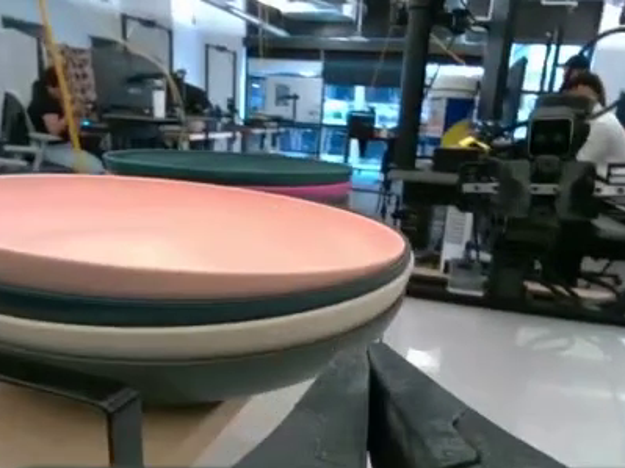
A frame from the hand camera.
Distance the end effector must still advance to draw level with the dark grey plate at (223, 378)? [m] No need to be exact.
0.03
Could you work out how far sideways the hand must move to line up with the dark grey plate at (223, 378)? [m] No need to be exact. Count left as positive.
0.04
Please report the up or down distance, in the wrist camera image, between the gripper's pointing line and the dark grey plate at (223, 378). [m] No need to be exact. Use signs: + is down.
0.02
